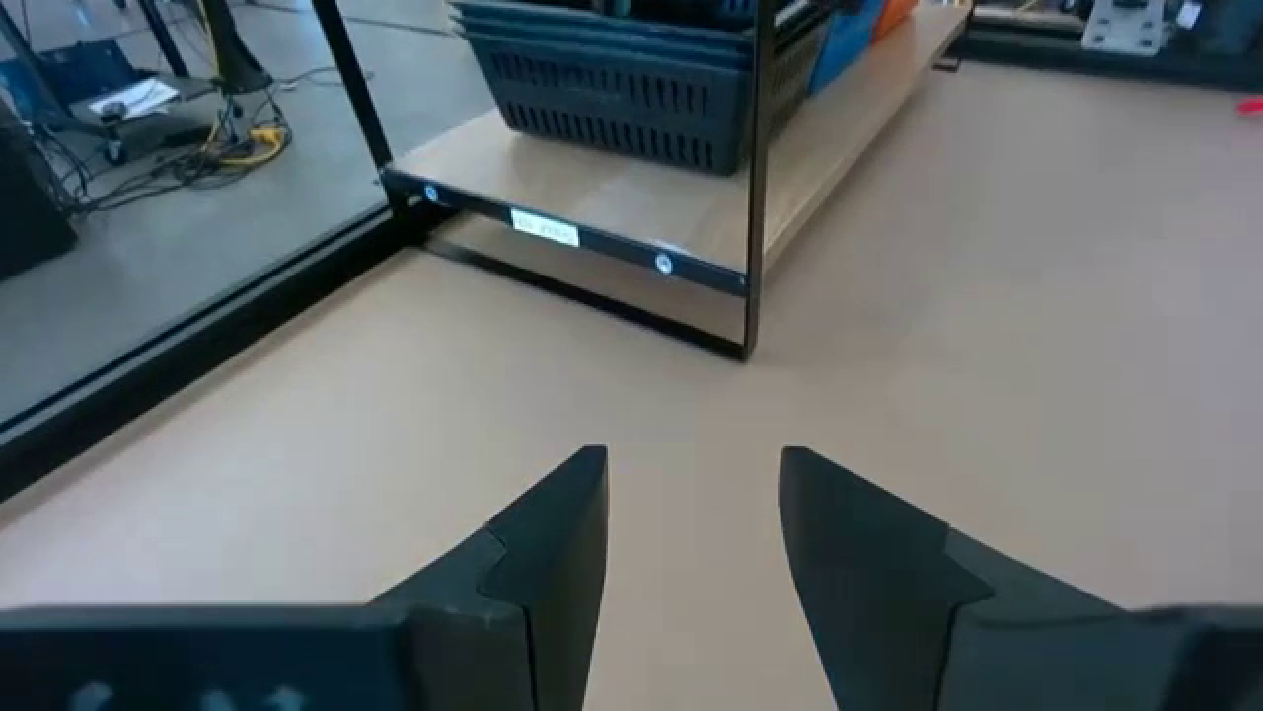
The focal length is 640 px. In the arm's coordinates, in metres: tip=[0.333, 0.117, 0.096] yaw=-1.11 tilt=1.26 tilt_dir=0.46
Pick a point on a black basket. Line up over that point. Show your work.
Black basket: pixel (652, 105)
Where the gripper would land: below the picture
Gap right in the picture: about -0.003 m
Gap up in the picture: about 0.200 m
Picture right, in the arm's axes = (cos(yaw), sin(yaw)) = (cos(-1.11), sin(-1.11)) = (0.445, -0.896)
Picture up, in the arm's axes = (-sin(yaw), cos(yaw)) = (0.896, 0.445)
Move = gap right * picture right + gap up * picture up = -0.003 * (0.445, -0.896) + 0.200 * (0.896, 0.445) = (0.178, 0.092) m
Target = tip + move = (0.333, 0.117) + (0.178, 0.092) = (0.511, 0.209) m
Distance to move = sqrt(0.178^2 + 0.092^2) = 0.200 m
Already lined up (within 0.02 m)? 0.200 >= 0.02, so no
